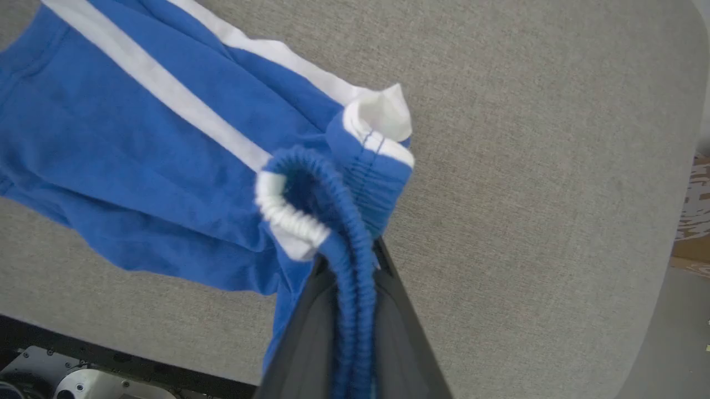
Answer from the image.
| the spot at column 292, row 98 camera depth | 15.5 cm. |
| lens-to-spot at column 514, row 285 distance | 21.3 cm. |
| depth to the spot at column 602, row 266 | 23.2 cm. |
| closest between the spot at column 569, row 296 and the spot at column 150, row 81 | The spot at column 150, row 81. |
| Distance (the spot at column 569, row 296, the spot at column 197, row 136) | 30.3 cm. |
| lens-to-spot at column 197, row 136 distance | 15.0 cm. |
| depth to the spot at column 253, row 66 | 15.3 cm. |
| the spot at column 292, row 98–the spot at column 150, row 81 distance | 7.5 cm. |
